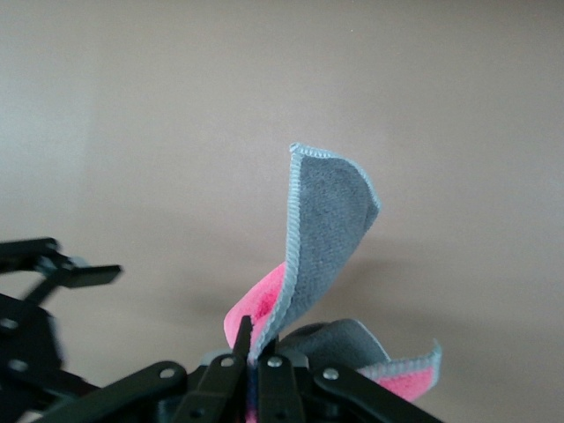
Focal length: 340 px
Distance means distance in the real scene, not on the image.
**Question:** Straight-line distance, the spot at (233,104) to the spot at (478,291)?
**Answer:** About 41.7 cm.

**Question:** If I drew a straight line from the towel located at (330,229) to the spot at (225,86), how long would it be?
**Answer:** About 41.2 cm.

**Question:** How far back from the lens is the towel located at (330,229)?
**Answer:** About 15.1 cm.

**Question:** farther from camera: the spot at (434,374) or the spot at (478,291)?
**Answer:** The spot at (478,291).

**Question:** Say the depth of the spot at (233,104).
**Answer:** About 49.6 cm.

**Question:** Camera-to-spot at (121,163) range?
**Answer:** About 52.9 cm.

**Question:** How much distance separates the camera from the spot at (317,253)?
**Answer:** About 14.6 cm.

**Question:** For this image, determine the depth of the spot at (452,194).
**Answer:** About 43.8 cm.

